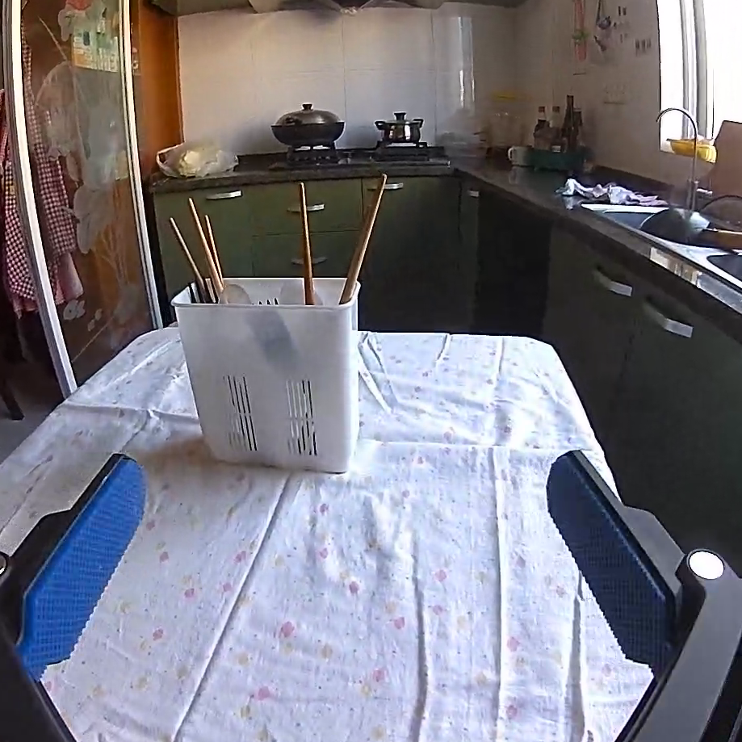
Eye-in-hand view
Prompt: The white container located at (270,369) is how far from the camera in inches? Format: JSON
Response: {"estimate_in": 15.3}

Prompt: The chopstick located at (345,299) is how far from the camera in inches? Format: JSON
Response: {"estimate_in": 15.1}

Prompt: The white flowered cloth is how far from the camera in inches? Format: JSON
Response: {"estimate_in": 10.3}

